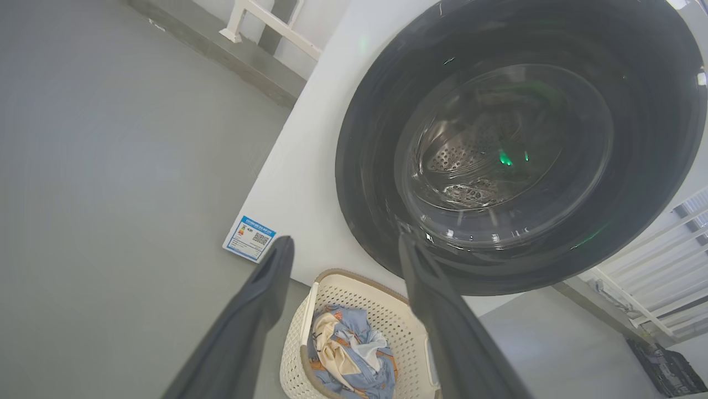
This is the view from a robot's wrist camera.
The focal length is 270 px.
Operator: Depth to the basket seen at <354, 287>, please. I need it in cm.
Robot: approximately 55.8 centimetres
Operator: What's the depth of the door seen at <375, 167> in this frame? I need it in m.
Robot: approximately 0.381 metres
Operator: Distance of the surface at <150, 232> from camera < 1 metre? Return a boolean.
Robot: true
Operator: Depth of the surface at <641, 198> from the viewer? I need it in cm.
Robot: approximately 36.3 centimetres
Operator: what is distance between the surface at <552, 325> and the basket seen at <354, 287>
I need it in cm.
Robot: approximately 122.1 centimetres
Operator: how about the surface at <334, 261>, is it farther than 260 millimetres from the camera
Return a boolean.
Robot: true
